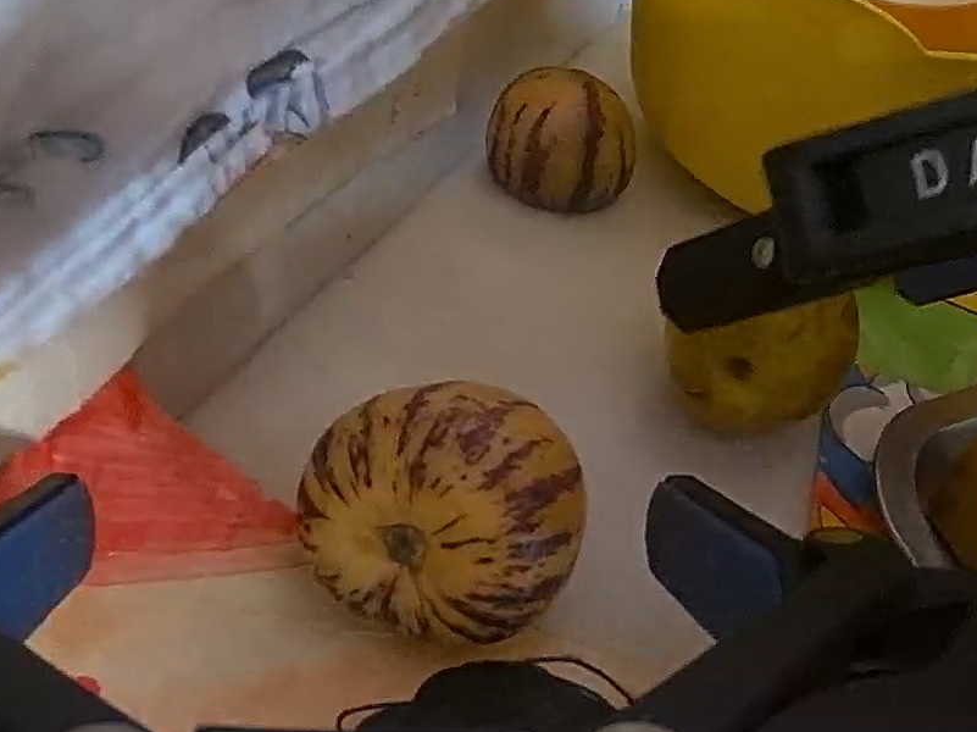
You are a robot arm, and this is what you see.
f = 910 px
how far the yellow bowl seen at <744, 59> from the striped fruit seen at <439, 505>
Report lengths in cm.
18.1 cm

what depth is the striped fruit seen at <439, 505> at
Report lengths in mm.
145 mm

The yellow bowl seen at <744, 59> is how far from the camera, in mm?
253 mm

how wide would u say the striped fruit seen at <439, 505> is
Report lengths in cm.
5.1 cm

